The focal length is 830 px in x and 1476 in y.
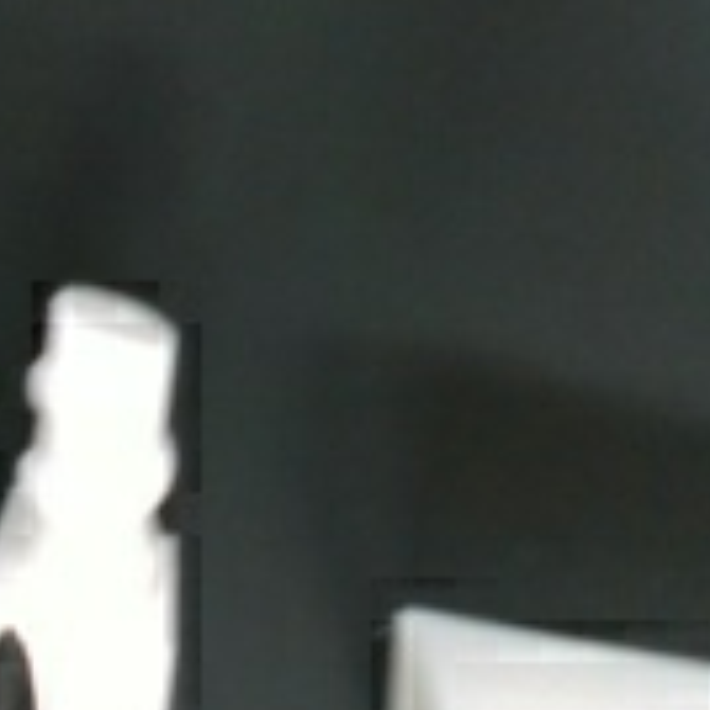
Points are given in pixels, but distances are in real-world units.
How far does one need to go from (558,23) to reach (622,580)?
0.07 m

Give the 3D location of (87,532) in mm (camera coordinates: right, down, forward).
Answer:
(-45, 17, 140)

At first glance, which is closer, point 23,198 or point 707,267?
point 23,198

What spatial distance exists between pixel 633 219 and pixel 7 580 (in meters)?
0.13

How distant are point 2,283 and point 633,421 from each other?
130 millimetres

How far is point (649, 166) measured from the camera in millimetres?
177

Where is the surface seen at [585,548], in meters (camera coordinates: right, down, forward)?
(0.050, 0.024, 0.185)

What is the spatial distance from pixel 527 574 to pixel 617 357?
1.28 inches

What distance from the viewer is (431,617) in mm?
177

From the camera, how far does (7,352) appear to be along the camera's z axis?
0.518 ft

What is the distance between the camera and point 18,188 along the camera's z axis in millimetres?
155

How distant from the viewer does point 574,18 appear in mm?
171

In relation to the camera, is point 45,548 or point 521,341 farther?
point 521,341

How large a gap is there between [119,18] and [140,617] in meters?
0.06

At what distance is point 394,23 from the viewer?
0.16 m

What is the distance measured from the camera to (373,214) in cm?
16.8

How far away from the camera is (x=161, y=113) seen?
0.16 meters

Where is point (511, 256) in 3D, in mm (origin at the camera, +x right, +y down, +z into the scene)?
(32, -12, 174)

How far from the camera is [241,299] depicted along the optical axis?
16.5 cm

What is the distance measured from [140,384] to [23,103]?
0.04m

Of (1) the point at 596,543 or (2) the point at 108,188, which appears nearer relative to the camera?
(2) the point at 108,188
